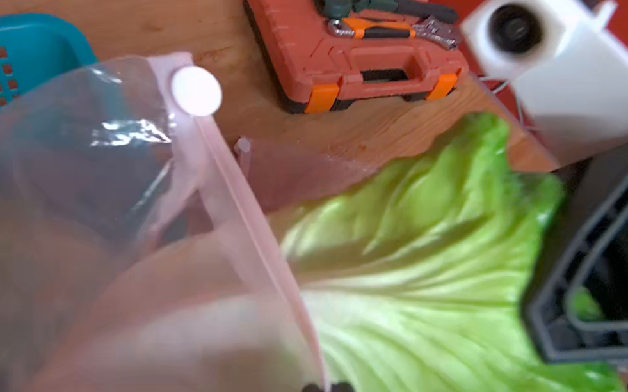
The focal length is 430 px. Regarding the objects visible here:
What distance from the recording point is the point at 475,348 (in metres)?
0.116

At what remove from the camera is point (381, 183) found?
0.445 feet

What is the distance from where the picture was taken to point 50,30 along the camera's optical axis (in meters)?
0.328

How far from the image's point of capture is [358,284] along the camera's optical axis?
117mm

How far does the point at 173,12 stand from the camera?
52.0 cm

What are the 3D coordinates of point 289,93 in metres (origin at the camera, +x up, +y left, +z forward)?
(0.108, 0.026, 0.470)

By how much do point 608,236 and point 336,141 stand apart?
1.269 feet

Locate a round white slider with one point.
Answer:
(196, 89)

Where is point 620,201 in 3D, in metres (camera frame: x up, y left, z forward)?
(-0.001, -0.098, 0.135)

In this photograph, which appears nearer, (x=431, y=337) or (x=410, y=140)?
(x=431, y=337)

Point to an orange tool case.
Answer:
(345, 70)

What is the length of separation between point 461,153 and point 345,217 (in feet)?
0.136

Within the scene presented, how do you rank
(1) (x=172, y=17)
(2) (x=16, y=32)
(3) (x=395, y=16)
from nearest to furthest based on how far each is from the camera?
1. (2) (x=16, y=32)
2. (1) (x=172, y=17)
3. (3) (x=395, y=16)

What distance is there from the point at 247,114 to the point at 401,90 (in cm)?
19.5

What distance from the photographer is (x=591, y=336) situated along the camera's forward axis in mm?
120

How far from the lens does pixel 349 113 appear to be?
531 millimetres

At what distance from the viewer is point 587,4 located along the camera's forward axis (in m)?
0.158

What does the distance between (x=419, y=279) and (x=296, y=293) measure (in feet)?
0.109

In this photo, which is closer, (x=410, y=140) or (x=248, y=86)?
(x=248, y=86)
